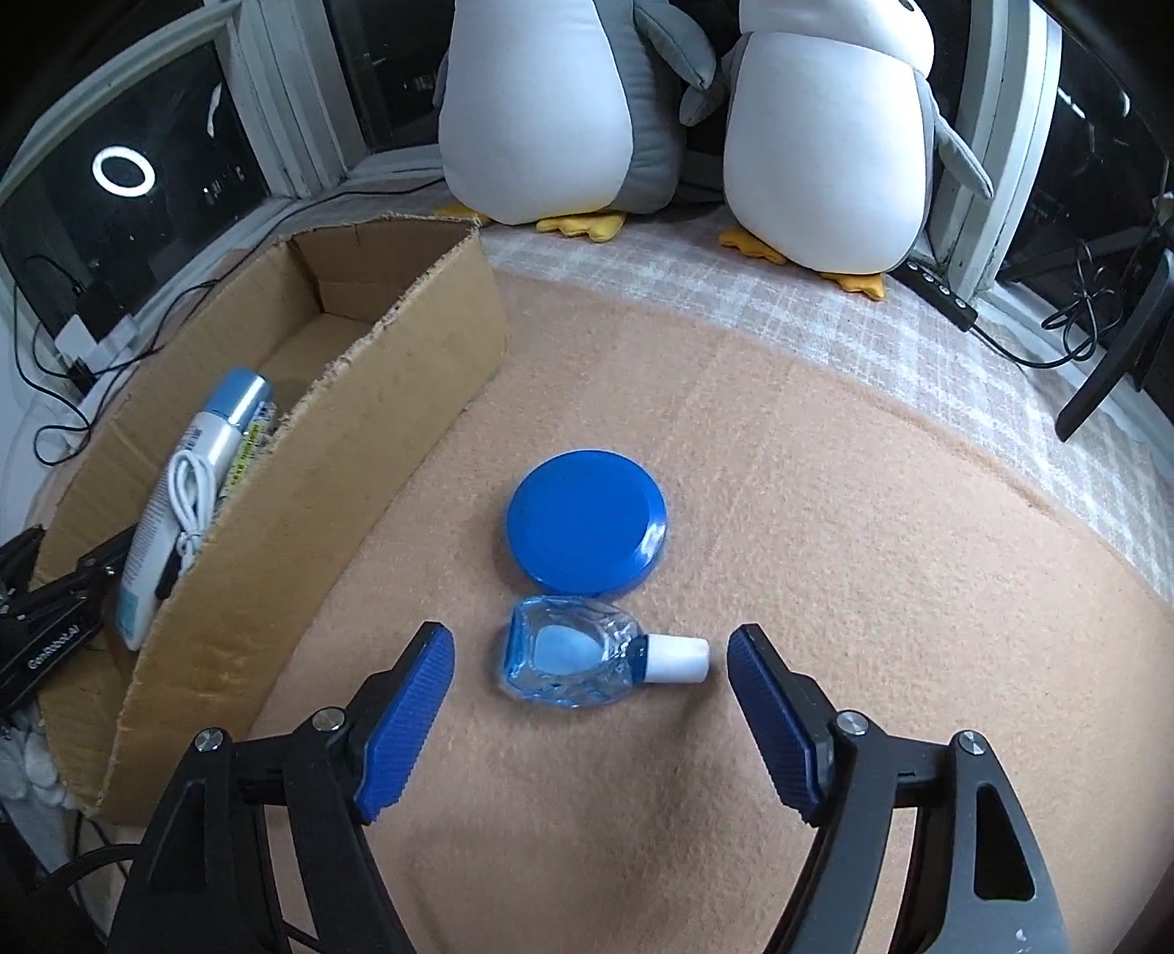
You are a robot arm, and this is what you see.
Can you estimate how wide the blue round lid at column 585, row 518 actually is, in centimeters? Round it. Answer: 5 centimeters.
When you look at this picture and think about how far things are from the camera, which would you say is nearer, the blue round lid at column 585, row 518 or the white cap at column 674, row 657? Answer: The white cap.
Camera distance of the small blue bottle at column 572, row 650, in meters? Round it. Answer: 0.12 meters.
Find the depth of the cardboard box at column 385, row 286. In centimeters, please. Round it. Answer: 19 centimeters.
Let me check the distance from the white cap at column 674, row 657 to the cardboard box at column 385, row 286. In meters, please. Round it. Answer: 0.21 meters.
